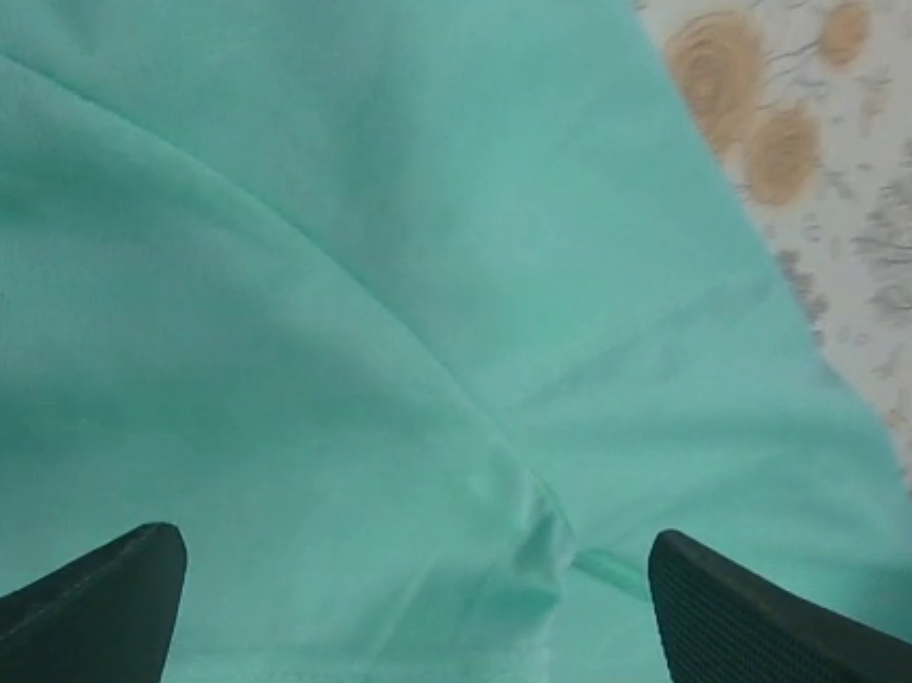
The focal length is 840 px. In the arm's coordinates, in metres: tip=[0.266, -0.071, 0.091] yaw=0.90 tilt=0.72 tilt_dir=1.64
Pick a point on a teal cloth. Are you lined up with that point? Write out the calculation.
Teal cloth: at (327, 248)
Going straight down, the gripper lands at: (280, 441)
Offset right in the picture ~ 0.014 m
Offset up in the picture ~ 0.042 m
Picture right, in the arm's axes = (cos(yaw), sin(yaw)) = (cos(0.90), sin(0.90)) = (0.622, 0.783)
Picture up, in the arm's axes = (-sin(yaw), cos(yaw)) = (-0.783, 0.622)
Move = offset right * picture right + offset up * picture up = 0.014 * (0.622, 0.783) + 0.042 * (-0.783, 0.622) = (-0.024, 0.037) m
New position = tip + move = (0.266, -0.071) + (-0.024, 0.037) = (0.242, -0.034) m
Length of the move = sqrt((-0.024)**2 + 0.037**2) = 0.044 m
Lined up (within 0.02 m)? 0.044 >= 0.02, so no
